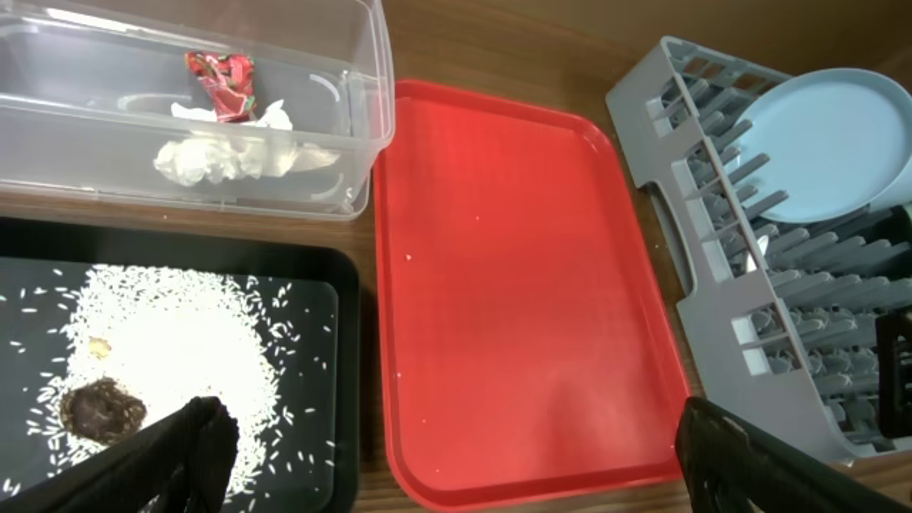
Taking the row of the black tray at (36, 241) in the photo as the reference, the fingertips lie below it.
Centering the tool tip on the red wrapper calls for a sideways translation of 8.1 in left.
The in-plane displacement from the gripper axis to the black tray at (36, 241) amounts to 10.5 in left and 1.8 in down.
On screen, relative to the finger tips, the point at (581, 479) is lower.
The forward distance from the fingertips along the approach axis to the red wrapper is 14.2 in.
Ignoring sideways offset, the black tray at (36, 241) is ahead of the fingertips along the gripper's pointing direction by 7.7 in.
